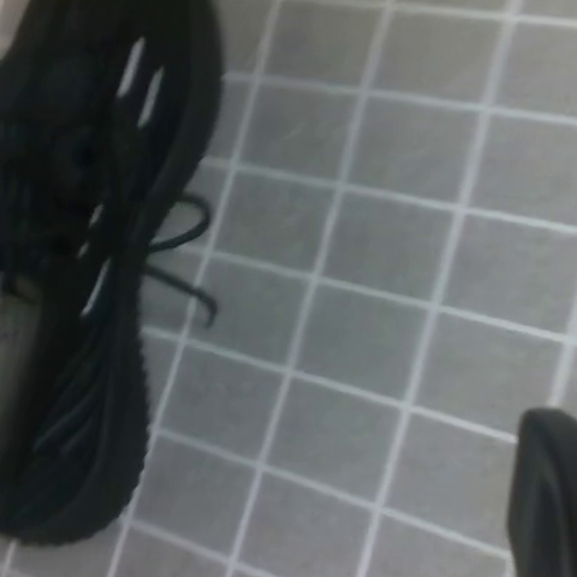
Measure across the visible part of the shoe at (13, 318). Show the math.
True span ≈ 23.4 cm
Endpoints: (8, 536), (21, 18)
Apparent span = √((21 - 8)² + (536 - 18)²) = 518 px
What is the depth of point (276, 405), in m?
0.34
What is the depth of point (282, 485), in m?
0.33
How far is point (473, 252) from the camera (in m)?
0.32
